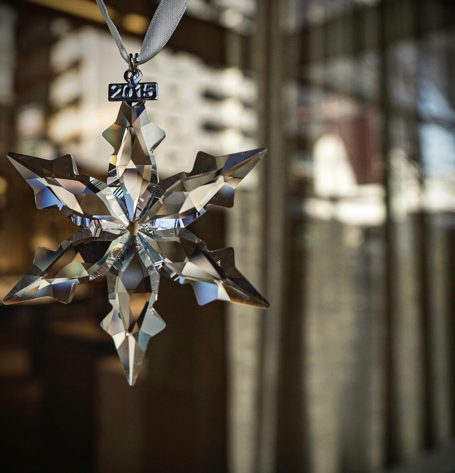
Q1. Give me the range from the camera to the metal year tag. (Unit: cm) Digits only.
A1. 17.9

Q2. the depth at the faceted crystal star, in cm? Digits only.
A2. 17.6

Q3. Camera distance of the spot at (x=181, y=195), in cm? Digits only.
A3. 17.5

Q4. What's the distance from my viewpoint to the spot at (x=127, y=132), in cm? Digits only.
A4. 17.6

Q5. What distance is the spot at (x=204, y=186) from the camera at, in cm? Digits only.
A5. 17.5

